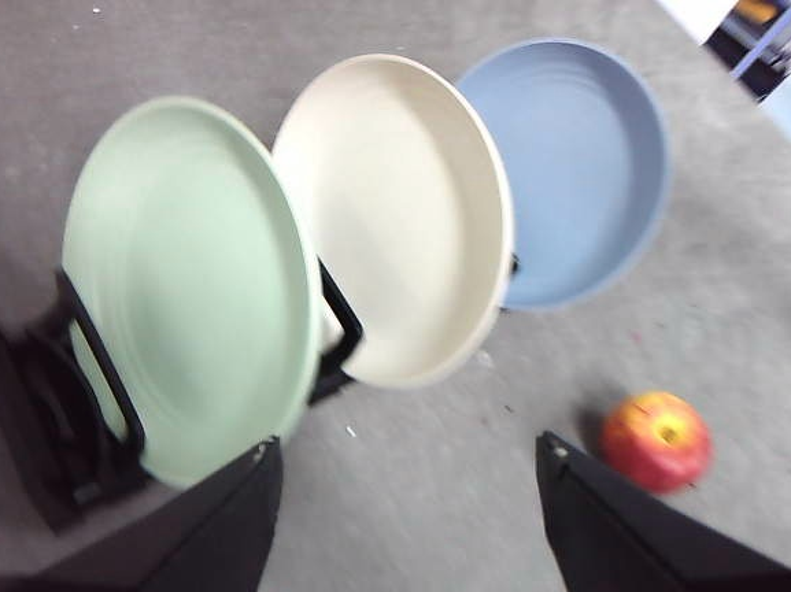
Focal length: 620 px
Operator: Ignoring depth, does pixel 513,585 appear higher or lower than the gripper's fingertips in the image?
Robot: lower
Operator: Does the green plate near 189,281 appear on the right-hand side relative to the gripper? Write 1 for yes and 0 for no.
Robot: 0
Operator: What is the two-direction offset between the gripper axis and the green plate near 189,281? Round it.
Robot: left by 0.12 metres, down by 0.03 metres
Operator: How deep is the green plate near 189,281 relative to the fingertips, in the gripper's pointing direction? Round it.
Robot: about 0.23 metres
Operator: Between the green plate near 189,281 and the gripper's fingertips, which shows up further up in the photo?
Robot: the green plate near 189,281
